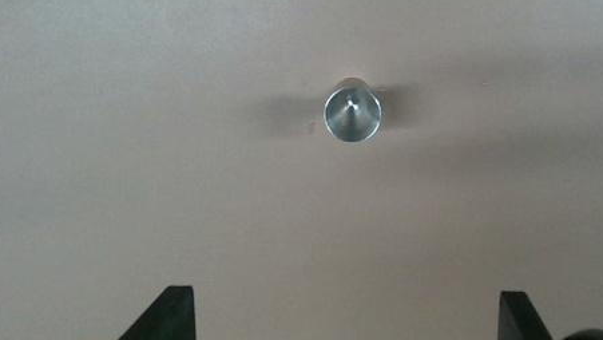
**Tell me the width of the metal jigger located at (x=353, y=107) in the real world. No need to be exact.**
2 in, roughly.

